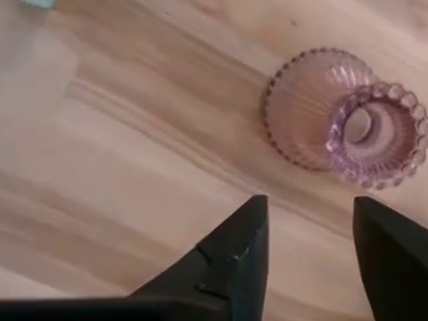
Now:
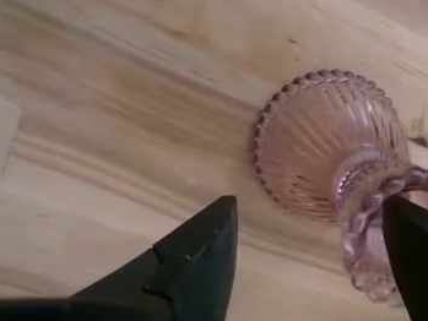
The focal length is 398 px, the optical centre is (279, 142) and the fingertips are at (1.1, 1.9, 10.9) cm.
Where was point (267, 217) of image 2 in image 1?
[271, 171]
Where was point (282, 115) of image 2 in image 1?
[286, 81]
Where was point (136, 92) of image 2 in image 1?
[171, 53]
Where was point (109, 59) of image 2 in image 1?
[153, 25]
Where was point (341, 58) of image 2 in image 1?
[335, 40]
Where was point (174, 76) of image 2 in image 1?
[202, 43]
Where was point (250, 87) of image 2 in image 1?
[262, 58]
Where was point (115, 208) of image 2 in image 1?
[144, 148]
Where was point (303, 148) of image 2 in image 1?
[303, 113]
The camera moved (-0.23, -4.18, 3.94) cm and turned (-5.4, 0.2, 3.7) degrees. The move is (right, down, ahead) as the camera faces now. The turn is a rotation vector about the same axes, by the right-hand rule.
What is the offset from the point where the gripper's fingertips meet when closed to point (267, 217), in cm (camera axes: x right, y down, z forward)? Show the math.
Match in image 1: (271, 171)
Lens distortion: small
Without the rotation = (271, 171) rotated by (5.4, -0.2, -3.7) degrees = (270, 134)
Disparity in y = 134 - 217 = -83 px
Pixels from centre = 134 - 142 = -8 px
Depth = (focal length × move down - pixels from centre × move ahead) / disparity = (398 × (-4.18) - (-8) × 3.94) / (-83) = (-1663.64 - (-31.52)) / (-83) = -1632.12 / (-83) = 19.7 cm
Right of the camera = (x - centre x) × depth / focal length = (267 - 279) × 19.7 / 398 = -0.6 cm
Down from the camera = (y - centre y) × depth / focal length = (217 - 142) × 19.7 / 398 = 3.7 cm
Offset = (right, down, depth) - fingertips = (-0.6, 3.7, 19.7) - (1.1, 1.9, 10.9) = (-1.7, 1.8, 8.8) cm
Between the fingers? no
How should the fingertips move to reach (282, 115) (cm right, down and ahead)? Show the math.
Match in image 1: (286, 81)
Lens distortion: small
Without the rotation = (286, 81) rotated by (5.4, -0.2, -3.7) degrees = (279, 42)
Disparity in y = 42 - 115 = -73 px
Pixels from centre = 42 - 142 = -100 px
Depth = (focal length × move down - pixels from centre × move ahead) / disparity = (398 × (-4.18) - (-100) × 3.94) / (-73) = (-1663.64 - (-394)) / (-73) = -1269.64 / (-73) = 17.4 cm
Right of the camera = (x - centre x) × depth / focal length = (282 - 279) × 17.4 / 398 = 0.1 cm
Down from the camera = (y - centre y) × depth / focal length = (115 - 142) × 17.4 / 398 = -1.2 cm
Offset = (right, down, depth) - fingertips = (0.1, -1.2, 17.4) - (1.1, 1.9, 10.9) = (-1.0, -3.1, 6.5) cm
Between the fingers? no
